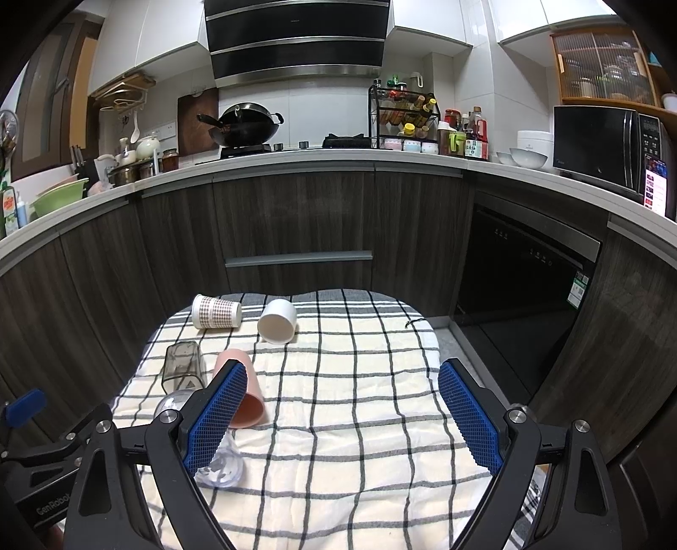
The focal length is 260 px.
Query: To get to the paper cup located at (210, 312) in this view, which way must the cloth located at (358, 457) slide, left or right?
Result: Left
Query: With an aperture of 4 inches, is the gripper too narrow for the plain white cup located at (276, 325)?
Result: Nope
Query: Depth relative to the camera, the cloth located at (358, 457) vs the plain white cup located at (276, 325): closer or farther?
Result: Closer
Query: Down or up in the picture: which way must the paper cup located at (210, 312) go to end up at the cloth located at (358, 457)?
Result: Down
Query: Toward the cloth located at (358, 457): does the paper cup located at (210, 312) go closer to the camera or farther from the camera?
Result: Closer
